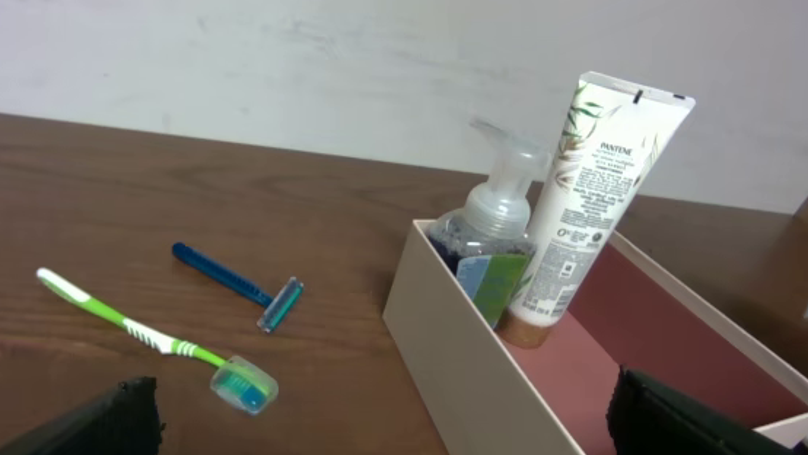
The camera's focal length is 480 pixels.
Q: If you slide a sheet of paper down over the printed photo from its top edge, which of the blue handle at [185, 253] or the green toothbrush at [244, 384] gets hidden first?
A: The blue handle
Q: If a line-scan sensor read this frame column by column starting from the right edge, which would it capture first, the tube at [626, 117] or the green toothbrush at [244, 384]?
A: The tube
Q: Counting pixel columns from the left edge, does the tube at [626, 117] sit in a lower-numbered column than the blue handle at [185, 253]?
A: No
